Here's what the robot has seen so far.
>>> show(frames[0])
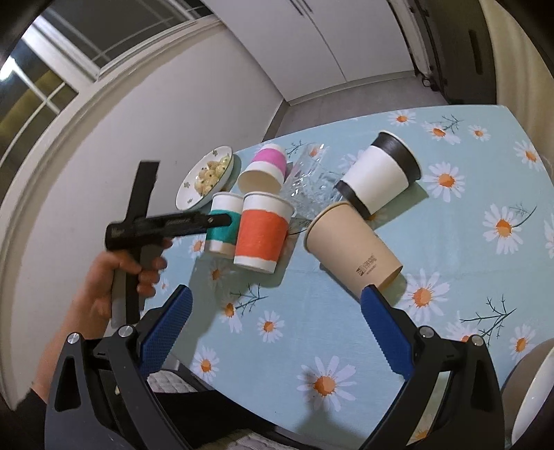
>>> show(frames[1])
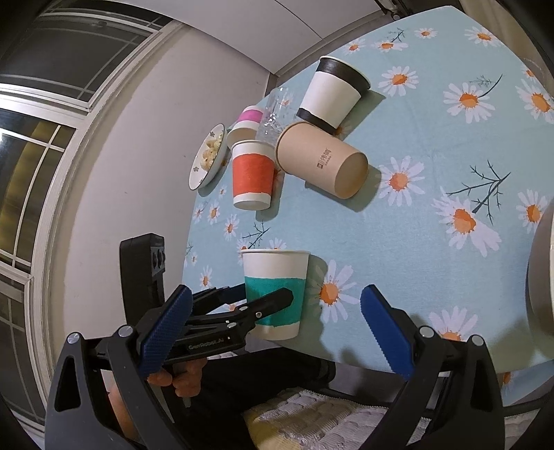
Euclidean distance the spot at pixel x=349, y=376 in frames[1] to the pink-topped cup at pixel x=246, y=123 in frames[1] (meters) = 0.728
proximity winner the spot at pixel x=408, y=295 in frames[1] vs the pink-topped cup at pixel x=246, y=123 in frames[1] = spot at pixel x=408, y=295 in frames[1]
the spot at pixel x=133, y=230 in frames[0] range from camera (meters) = 0.207
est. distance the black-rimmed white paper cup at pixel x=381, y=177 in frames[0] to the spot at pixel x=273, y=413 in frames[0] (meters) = 0.293
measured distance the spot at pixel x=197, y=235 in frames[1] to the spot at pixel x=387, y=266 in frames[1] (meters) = 0.467
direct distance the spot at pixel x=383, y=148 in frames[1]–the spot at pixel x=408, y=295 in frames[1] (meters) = 0.151
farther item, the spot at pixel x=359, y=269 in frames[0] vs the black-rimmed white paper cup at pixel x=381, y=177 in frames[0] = black-rimmed white paper cup at pixel x=381, y=177 in frames[0]
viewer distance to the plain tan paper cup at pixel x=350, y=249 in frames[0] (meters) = 0.178
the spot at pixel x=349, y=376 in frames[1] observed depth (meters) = 0.519
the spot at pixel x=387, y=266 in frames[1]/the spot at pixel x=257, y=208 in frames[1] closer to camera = spot at pixel x=387, y=266 in frames[1]
